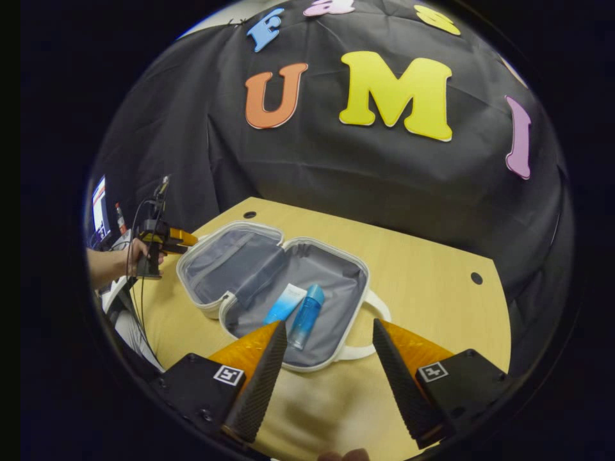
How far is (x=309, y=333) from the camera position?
330mm

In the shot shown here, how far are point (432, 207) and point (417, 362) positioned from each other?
2.048 ft

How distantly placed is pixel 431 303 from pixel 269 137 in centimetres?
88.8

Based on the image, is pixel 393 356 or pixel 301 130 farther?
pixel 301 130

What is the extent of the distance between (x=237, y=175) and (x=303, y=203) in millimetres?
465

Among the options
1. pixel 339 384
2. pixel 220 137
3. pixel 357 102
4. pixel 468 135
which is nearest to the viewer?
pixel 339 384

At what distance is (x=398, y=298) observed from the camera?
408mm

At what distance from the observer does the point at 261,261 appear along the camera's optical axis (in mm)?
416

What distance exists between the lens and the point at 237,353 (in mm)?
94

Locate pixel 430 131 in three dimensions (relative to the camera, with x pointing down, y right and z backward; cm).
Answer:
(-33.9, 35.0, -44.5)

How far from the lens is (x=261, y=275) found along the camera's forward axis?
15.38 inches

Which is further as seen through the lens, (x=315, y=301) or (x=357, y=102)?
(x=357, y=102)

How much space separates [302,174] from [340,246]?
0.380 meters

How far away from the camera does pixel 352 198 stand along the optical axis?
703 millimetres

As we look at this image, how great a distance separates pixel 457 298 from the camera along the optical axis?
37.8 cm

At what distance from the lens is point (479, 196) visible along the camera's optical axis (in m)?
0.451

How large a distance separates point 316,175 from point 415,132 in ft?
1.311

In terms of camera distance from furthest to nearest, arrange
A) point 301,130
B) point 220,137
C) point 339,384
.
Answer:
point 220,137, point 301,130, point 339,384

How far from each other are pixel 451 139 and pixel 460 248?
1.419 ft

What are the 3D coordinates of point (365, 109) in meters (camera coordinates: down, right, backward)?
(-0.449, 0.173, -0.521)

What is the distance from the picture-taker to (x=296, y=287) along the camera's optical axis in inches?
16.86

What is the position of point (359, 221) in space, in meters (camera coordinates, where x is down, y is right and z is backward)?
(-0.040, 0.194, -0.733)
